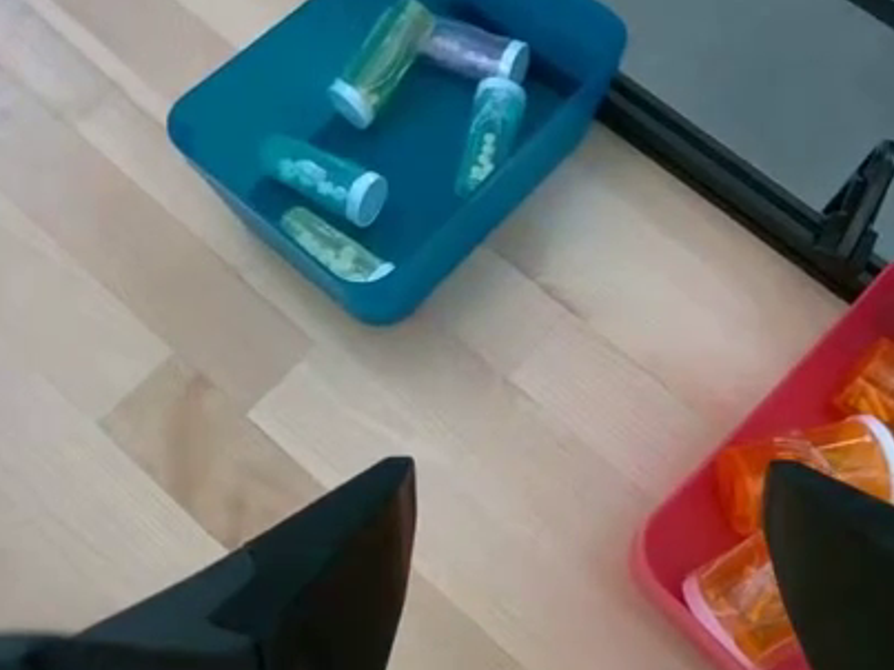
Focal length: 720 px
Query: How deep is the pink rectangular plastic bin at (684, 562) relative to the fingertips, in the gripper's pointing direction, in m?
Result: about 0.172 meters
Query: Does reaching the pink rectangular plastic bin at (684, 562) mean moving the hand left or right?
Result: right
